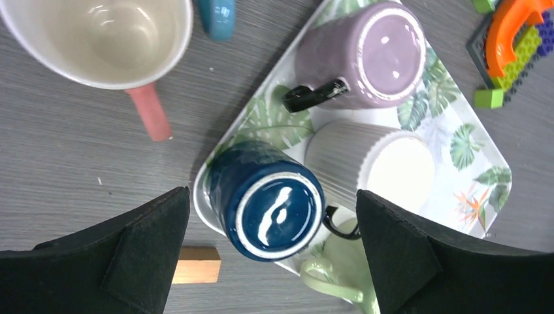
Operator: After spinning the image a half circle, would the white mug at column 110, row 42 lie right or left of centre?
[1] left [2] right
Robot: 2
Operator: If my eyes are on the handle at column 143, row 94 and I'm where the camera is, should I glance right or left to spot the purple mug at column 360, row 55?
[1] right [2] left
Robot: 1
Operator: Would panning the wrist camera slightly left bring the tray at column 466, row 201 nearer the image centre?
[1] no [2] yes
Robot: 1
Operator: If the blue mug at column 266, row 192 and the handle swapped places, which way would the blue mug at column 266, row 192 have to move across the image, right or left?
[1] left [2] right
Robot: 1
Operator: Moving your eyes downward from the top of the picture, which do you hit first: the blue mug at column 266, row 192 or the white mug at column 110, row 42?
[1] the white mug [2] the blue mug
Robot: 1
